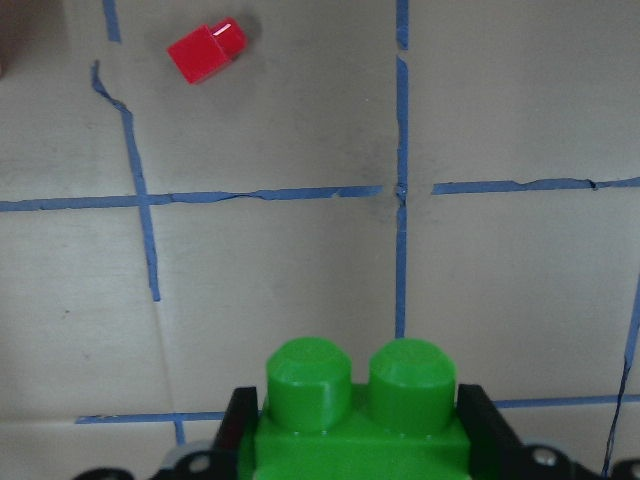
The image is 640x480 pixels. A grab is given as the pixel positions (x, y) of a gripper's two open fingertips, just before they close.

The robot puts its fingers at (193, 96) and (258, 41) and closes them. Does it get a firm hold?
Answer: No

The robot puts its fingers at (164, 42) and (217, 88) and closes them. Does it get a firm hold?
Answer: Yes

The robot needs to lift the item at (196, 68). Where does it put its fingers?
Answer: [[191, 19], [230, 79]]

